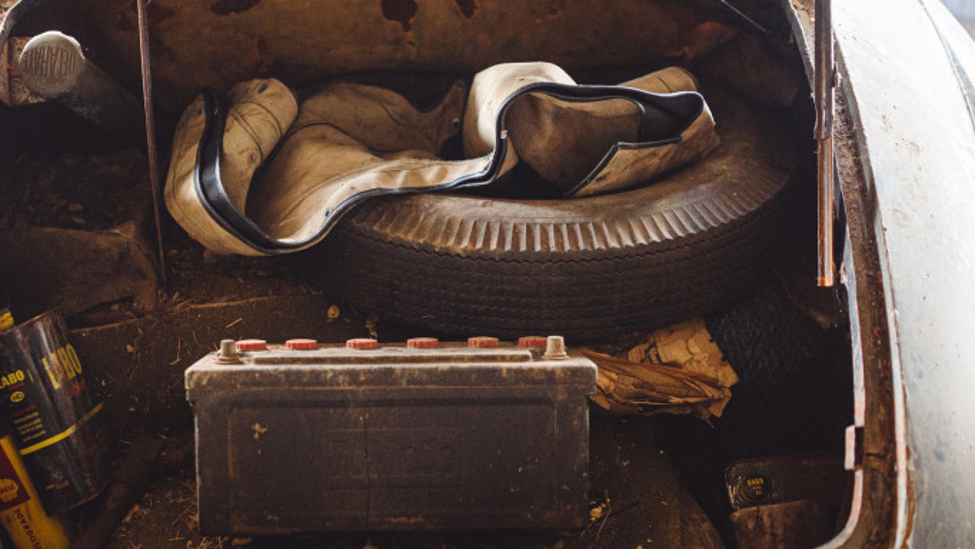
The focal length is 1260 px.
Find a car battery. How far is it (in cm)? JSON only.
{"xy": [392, 435], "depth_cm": 119.6}
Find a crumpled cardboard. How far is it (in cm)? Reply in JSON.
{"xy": [666, 375], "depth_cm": 140.1}
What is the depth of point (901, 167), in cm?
125.7
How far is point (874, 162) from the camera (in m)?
1.251
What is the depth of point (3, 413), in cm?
133.7
